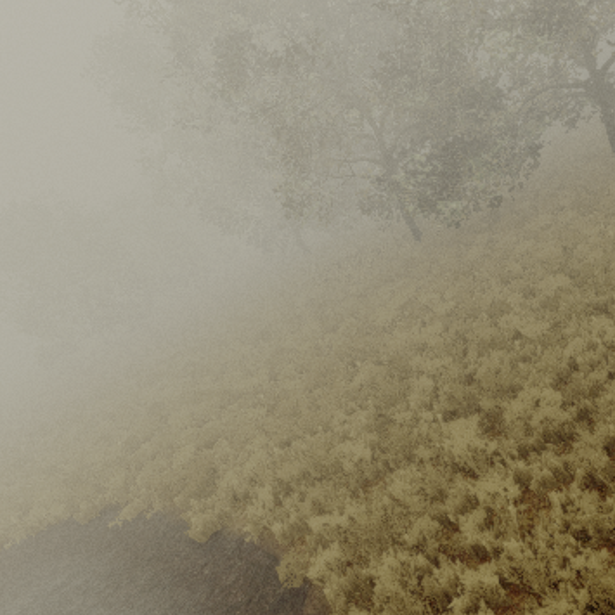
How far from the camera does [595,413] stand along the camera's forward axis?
677cm

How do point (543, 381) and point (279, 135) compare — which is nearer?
point (543, 381)

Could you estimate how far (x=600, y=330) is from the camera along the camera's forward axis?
8.58m

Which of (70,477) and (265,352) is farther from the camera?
(265,352)

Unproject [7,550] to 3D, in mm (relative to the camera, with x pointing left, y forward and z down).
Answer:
(6863, 14614, 5636)

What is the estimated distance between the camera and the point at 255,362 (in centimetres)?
1776

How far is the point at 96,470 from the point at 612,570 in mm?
14161

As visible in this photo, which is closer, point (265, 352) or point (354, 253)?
point (265, 352)

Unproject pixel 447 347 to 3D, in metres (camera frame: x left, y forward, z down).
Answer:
(-2.76, 10.48, 0.75)

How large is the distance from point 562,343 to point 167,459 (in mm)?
8927

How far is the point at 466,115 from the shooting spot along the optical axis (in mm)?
19825

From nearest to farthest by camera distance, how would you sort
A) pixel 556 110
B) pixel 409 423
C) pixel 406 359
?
pixel 409 423
pixel 406 359
pixel 556 110

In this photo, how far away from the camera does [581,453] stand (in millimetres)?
6042

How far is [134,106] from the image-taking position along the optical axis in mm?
34075

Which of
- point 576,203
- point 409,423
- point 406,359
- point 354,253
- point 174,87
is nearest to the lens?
point 409,423

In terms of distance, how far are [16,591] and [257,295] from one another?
20208 mm

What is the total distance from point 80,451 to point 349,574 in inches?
484

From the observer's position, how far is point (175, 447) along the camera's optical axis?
46.2 feet

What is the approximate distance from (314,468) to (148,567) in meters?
3.28

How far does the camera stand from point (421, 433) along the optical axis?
8.67 metres

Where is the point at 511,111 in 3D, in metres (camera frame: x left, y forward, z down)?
(-8.49, 21.48, -8.11)
